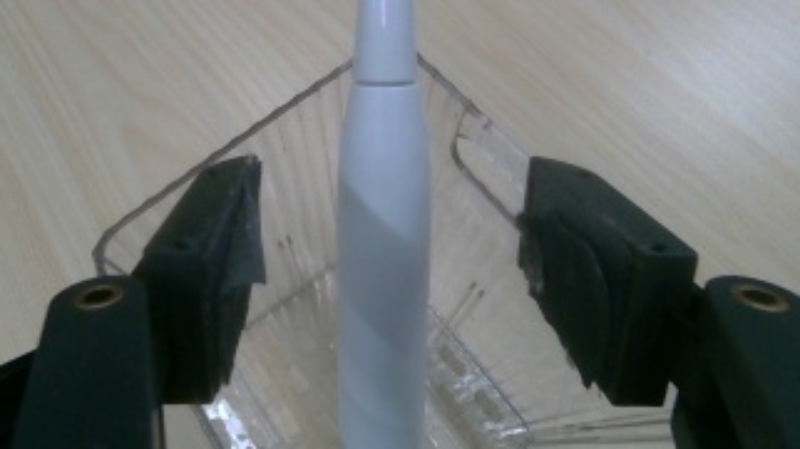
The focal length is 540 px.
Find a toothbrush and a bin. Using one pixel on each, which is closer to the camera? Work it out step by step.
Toothbrush: pixel (383, 234), depth ~ 12.1 cm
Bin: pixel (314, 147), depth ~ 14.7 cm
Depths: 12.1 < 14.7
Answer: toothbrush
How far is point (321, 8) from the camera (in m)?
0.300
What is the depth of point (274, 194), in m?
0.155
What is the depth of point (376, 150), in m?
0.123
